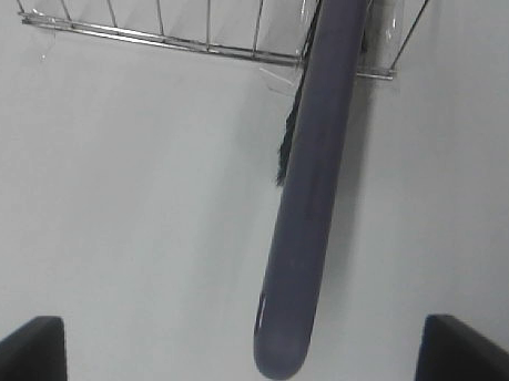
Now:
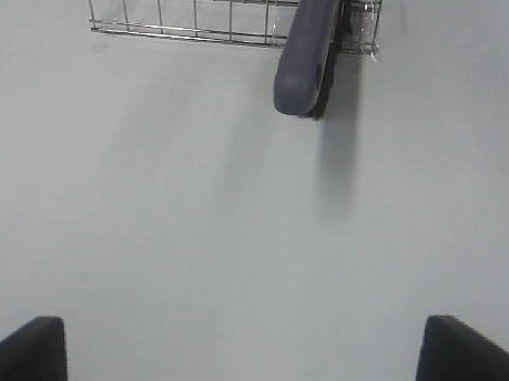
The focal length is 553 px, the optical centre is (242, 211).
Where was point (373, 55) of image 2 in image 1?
[390, 81]
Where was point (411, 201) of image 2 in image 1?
[409, 330]
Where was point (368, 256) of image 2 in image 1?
out of view
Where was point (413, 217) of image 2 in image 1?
[407, 355]
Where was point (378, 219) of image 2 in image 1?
[369, 357]
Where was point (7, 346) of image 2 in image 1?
on the gripper
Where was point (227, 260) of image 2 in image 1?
out of view
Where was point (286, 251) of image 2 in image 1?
out of view
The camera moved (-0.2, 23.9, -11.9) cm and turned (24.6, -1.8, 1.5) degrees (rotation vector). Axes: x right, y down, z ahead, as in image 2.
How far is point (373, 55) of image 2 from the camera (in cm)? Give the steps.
Match in image 1: (390, 81)
Lens distortion: small
With the camera's turn undone = (390, 81) rotated by (-24.6, 1.8, -1.5) degrees = (407, 318)
Shift in y = 318 - 55 = 263 px
Pixels from centre = 318 - 211 = 107 px
Depth = (focal length * move down - pixels from centre * move ahead) / shift = (553 * 23.9 - 107 * (-11.9)) / 263 = (13216.7 - (-1273.3)) / 263 = 14490 / 263 = 55.1 cm
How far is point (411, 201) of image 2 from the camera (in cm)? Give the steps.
Match in image 1: (409, 330)
Lens distortion: small
With the camera's turn undone = (409, 330) rotated by (-24.6, 1.8, -1.5) degrees = (475, 621)
Shift in y = 621 - 201 = 420 px
Pixels from centre = 621 - 211 = 410 px
Depth = (focal length * move down - pixels from centre * move ahead) / shift = (553 * 23.9 - 410 * (-11.9)) / 420 = (13216.7 - (-4879)) / 420 = 18095.7 / 420 = 43.1 cm
